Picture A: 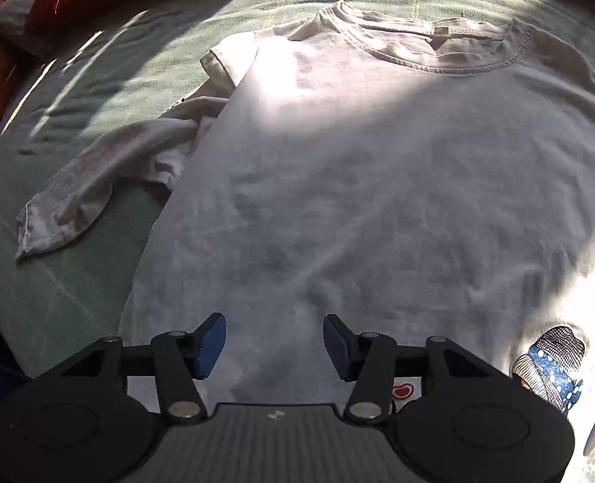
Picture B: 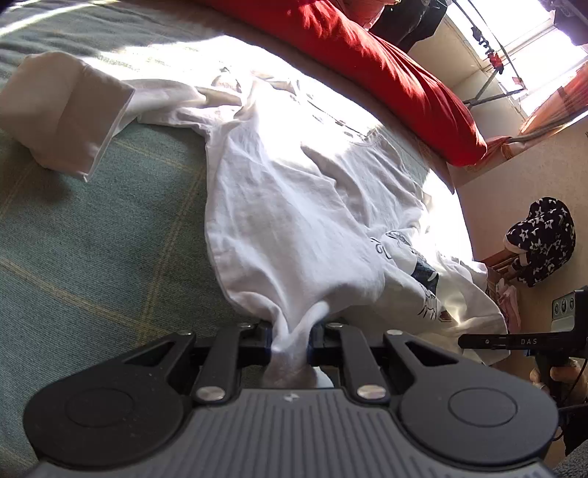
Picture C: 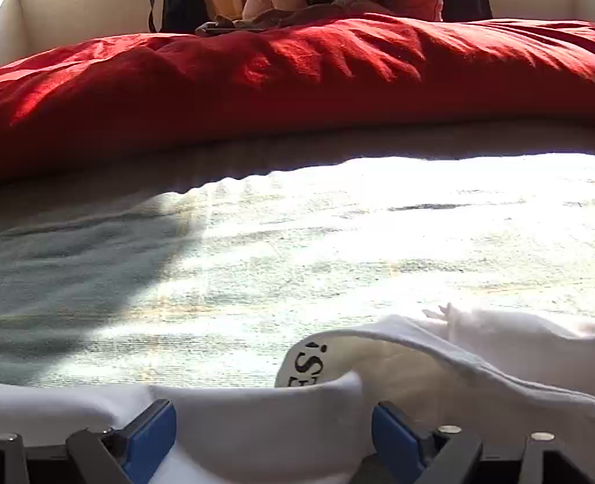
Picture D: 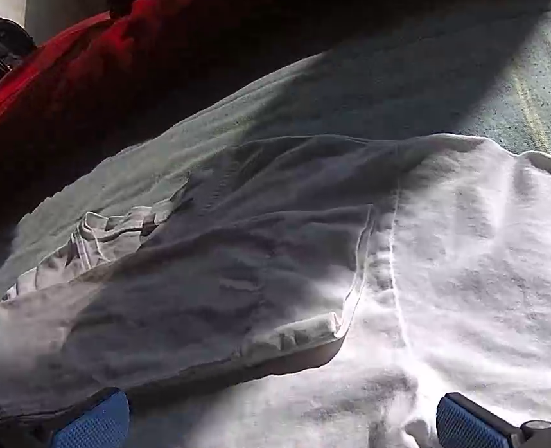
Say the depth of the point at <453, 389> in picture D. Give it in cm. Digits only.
15.8
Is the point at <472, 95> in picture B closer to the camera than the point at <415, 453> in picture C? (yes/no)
No.
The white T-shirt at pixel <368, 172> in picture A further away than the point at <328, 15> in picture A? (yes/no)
No.
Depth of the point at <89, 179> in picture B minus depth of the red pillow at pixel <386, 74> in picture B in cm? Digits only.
-36.0
